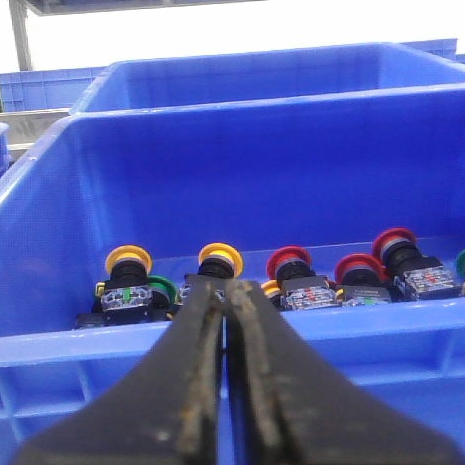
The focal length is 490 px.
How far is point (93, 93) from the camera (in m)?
0.564
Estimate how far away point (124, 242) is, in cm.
50.3
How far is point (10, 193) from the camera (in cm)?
30.2
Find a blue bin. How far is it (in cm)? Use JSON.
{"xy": [166, 82], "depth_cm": 76.6}
